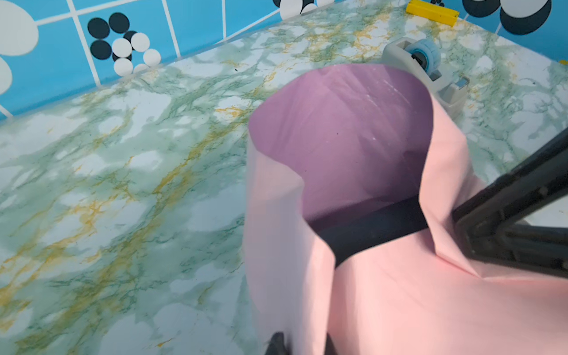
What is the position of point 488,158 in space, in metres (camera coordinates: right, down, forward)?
(0.237, -0.021, 0.337)

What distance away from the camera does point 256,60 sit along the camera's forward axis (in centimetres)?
44.6

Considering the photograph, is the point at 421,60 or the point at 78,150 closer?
the point at 78,150

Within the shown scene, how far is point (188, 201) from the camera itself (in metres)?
0.29

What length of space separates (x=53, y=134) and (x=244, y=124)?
21.4 centimetres

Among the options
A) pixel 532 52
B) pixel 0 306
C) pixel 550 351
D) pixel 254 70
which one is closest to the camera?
pixel 550 351

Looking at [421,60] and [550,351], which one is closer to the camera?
[550,351]

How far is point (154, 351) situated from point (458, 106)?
15.75 inches

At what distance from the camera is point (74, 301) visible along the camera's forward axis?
236 mm

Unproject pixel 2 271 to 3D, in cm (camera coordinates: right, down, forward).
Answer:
(-22.7, 7.2, 24.9)

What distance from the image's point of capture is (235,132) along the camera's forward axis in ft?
1.16

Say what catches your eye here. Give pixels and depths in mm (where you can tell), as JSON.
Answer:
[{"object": "dispenser", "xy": [423, 60], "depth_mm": 369}, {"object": "box", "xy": [375, 229]}]

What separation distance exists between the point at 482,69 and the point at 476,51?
2.10 inches

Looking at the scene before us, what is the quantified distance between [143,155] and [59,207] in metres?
0.09

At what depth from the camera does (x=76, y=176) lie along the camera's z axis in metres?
0.31

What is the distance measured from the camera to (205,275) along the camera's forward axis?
0.25 m

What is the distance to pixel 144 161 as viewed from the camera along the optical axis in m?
0.32

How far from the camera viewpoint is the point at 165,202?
0.962 ft
